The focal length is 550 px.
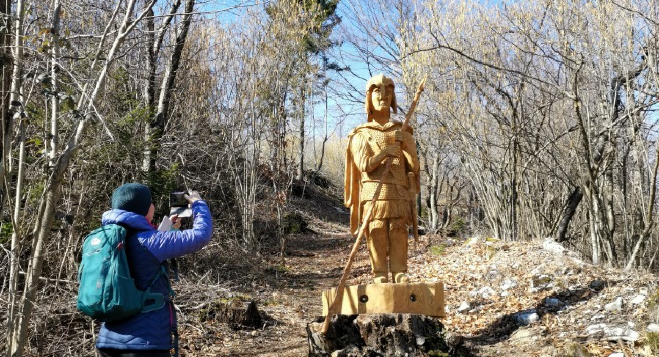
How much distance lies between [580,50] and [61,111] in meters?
6.58

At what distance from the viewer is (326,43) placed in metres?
20.2

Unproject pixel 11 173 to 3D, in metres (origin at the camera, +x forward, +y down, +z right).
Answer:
(3.54, -0.03, -2.05)

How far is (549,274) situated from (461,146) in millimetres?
3970

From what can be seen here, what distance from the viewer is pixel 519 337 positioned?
17.9ft

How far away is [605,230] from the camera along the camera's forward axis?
24.9 ft

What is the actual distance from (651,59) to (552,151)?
3431mm

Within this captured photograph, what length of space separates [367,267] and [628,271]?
16.0ft

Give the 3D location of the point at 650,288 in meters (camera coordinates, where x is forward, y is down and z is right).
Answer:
(5.71, 1.14, 3.34)

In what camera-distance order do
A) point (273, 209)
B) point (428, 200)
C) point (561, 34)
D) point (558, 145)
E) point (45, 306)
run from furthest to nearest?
point (428, 200), point (273, 209), point (558, 145), point (561, 34), point (45, 306)

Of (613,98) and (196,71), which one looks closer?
(613,98)

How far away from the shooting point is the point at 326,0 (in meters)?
23.1

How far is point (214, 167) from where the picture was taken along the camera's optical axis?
34.7 ft

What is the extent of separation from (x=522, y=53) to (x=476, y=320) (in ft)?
16.8

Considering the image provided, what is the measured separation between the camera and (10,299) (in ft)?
11.9

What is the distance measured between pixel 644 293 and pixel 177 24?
589 centimetres

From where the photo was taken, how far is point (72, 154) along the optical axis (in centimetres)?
364

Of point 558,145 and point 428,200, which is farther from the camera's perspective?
point 428,200

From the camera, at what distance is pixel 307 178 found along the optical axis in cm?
2347

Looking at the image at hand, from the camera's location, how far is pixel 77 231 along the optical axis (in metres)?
5.94

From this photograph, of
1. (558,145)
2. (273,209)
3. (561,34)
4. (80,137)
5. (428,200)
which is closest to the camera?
(80,137)

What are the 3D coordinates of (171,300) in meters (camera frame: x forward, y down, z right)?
(3.17, 0.70, -0.91)
